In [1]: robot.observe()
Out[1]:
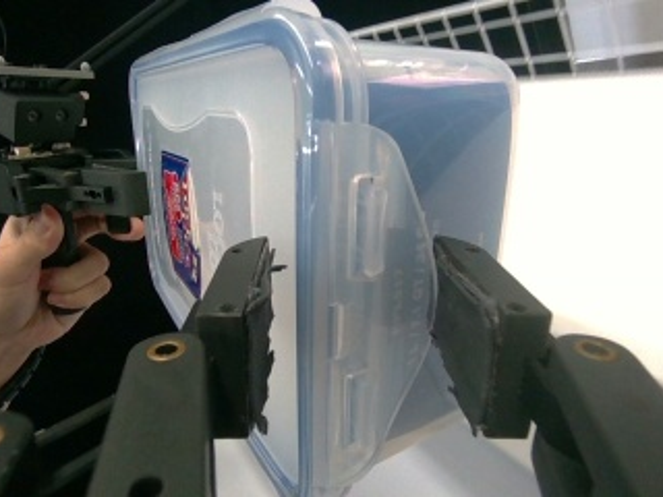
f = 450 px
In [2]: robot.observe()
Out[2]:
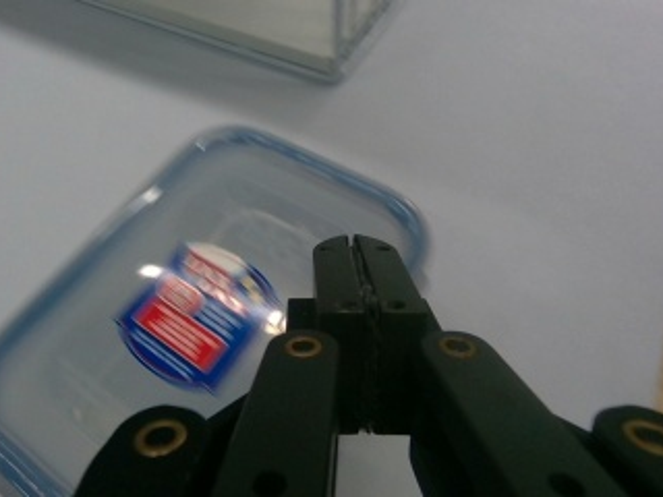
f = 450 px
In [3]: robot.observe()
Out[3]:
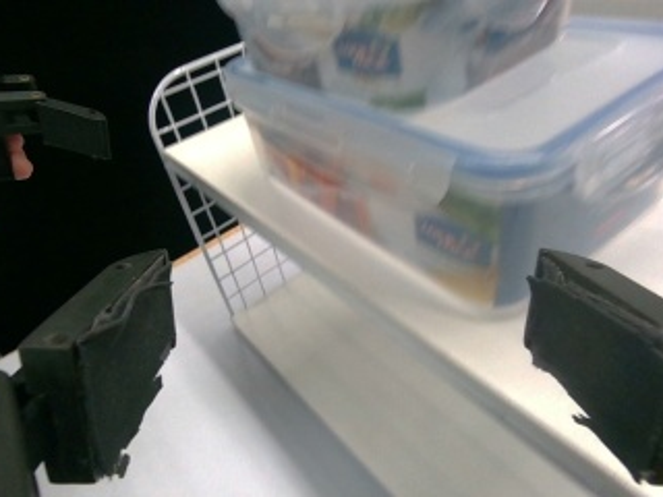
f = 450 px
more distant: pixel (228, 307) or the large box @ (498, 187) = Pixel (228, 307)
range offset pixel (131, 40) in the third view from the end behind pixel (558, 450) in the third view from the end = 93.6 cm
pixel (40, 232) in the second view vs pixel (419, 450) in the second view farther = Pixel (40, 232) in the second view
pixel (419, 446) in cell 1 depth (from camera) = 36.3 cm
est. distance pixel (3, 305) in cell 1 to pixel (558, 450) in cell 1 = 32.7 cm
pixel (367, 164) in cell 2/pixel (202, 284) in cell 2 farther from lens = Pixel (367, 164) in cell 2
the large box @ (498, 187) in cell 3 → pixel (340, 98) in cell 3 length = 8.0 cm
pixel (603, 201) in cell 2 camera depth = 20.3 cm
